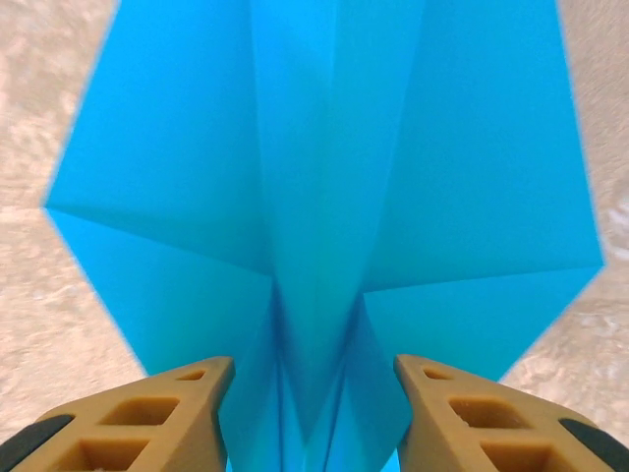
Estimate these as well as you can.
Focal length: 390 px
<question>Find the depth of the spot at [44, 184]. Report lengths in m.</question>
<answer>0.119 m</answer>
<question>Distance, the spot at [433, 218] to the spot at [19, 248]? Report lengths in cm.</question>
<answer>12.6 cm</answer>
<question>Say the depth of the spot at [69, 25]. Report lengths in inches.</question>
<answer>4.6 in</answer>
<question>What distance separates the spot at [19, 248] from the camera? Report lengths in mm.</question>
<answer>121 mm</answer>
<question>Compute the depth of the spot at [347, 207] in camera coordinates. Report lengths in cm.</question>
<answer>9.8 cm</answer>
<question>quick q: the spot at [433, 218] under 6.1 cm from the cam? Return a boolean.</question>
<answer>false</answer>
